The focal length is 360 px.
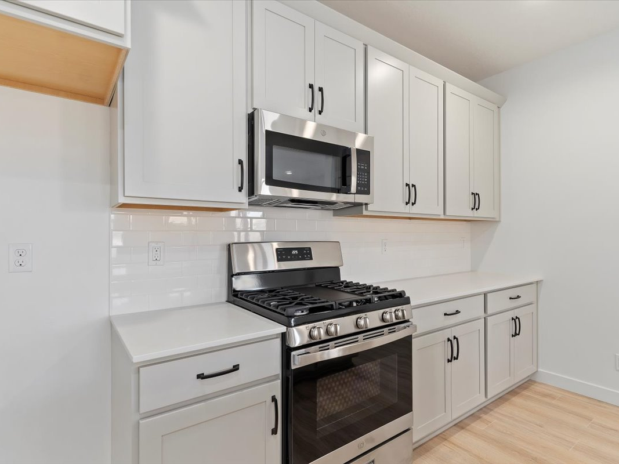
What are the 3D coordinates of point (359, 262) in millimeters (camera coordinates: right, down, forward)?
(365, 221, 2626)

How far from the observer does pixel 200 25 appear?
1635 mm

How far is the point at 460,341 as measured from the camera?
2.34m

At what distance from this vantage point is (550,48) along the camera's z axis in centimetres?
292

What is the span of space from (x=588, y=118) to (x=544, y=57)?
2.21ft

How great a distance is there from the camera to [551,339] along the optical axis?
3031 millimetres

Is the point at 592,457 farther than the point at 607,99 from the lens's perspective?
No

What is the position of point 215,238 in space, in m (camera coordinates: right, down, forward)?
(-0.51, 0.04, 1.99)

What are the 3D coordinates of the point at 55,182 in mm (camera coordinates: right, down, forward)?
(-1098, -213, 1623)

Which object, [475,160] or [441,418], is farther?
[475,160]

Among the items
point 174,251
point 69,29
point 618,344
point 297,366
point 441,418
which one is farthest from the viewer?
point 618,344

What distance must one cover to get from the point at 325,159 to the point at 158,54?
0.94 m

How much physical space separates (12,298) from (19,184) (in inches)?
18.5

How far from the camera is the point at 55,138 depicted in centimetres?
162

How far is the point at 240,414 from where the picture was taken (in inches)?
54.4

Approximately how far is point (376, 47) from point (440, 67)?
633mm

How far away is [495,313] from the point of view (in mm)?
2631

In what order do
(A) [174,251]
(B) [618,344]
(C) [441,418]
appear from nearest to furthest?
(A) [174,251] < (C) [441,418] < (B) [618,344]

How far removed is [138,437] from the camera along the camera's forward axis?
1.19m

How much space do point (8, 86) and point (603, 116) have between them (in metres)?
3.71

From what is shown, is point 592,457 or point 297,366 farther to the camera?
point 592,457

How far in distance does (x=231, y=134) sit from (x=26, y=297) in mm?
1107

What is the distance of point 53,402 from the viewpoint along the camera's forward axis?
160 cm
